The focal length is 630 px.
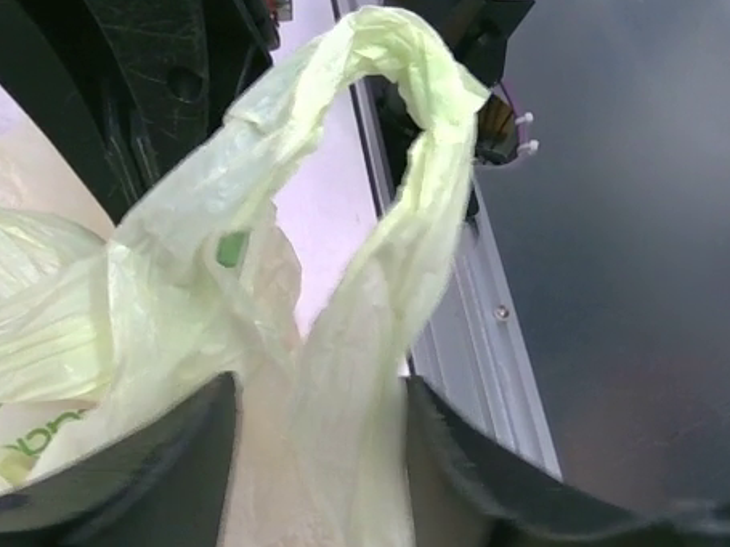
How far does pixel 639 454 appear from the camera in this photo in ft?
1.44

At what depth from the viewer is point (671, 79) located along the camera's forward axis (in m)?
0.67

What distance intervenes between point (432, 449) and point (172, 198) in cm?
7.6

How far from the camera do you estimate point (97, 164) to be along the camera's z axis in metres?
0.16

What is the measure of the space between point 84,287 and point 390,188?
36.2 centimetres

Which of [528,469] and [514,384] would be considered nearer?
[528,469]

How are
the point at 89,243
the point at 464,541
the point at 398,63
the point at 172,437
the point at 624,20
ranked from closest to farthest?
the point at 464,541 → the point at 172,437 → the point at 398,63 → the point at 89,243 → the point at 624,20

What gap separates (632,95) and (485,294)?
0.31 meters

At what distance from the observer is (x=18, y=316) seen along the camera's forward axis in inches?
5.32

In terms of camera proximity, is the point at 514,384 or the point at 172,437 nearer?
the point at 172,437

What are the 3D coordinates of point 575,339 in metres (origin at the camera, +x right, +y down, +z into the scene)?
(0.157, 0.049, 0.473)

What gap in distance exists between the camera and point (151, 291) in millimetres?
142

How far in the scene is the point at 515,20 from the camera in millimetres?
421

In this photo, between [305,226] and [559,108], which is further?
[559,108]

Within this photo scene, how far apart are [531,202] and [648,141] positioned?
0.17 metres

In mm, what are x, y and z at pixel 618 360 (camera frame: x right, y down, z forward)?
(190, 65, 476)

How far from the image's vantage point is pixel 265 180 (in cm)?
12.9

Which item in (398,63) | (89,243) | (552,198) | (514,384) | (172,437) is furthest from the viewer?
(552,198)

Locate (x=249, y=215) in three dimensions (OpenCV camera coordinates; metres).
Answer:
(-0.025, -0.012, 0.135)

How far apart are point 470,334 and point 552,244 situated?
0.390 feet

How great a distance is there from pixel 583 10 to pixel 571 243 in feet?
1.01

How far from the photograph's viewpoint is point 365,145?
50.9 cm

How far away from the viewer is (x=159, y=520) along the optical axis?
85 millimetres
